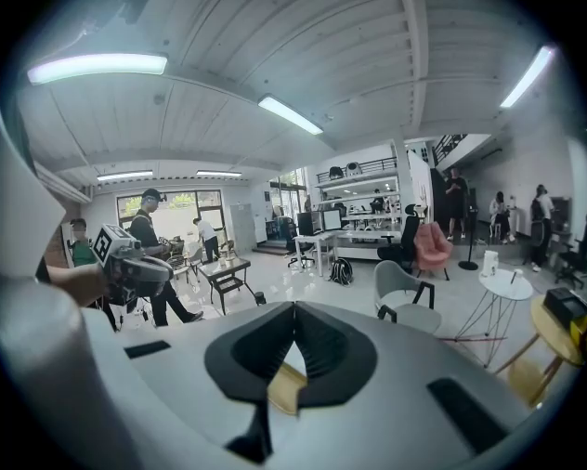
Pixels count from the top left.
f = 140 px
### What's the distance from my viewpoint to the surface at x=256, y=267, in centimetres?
344.7

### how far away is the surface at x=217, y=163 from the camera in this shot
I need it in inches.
106.6

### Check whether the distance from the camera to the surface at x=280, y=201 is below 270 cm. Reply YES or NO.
NO

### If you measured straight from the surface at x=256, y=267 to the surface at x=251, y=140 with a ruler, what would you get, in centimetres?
293.3

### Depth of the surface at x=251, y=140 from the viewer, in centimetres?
244.7

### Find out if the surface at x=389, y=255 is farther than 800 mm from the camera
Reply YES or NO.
YES

